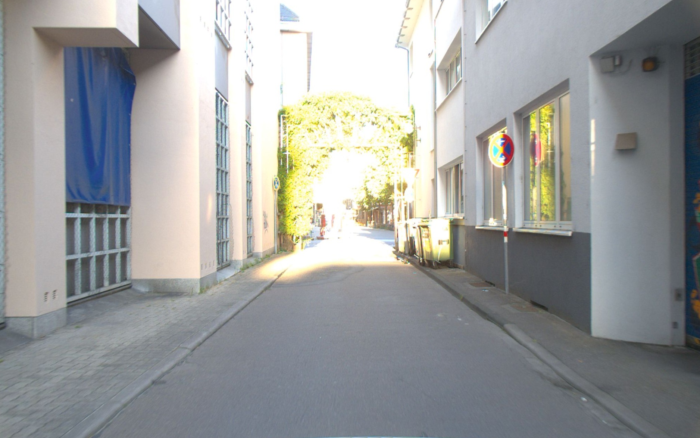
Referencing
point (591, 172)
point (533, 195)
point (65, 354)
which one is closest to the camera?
point (65, 354)

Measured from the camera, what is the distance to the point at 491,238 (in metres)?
13.1

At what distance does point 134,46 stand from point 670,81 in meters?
6.77

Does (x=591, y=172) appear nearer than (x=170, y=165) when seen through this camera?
Yes

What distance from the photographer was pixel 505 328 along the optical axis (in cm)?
849

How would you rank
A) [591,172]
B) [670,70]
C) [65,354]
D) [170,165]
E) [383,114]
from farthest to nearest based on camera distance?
[383,114] → [170,165] → [591,172] → [670,70] → [65,354]

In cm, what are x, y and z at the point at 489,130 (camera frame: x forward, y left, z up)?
(1309, -304, 184)

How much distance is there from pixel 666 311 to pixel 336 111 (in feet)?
70.1

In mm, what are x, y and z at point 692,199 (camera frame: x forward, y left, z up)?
(6936, -3950, 219)

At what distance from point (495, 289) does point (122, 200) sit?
7268 millimetres

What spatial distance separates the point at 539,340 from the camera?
7449 mm

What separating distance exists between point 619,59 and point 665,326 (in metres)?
3.08

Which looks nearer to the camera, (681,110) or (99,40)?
(681,110)

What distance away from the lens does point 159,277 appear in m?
11.7

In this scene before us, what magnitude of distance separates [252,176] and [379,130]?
8373mm

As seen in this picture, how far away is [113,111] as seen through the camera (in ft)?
35.2

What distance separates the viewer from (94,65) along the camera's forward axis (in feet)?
32.1

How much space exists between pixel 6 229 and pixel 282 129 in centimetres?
2082

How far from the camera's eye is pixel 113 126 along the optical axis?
35.0ft

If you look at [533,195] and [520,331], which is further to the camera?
[533,195]

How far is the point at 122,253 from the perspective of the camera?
11315 millimetres

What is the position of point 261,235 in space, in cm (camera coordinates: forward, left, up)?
(2138, 315, -54)

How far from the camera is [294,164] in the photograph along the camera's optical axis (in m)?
27.4
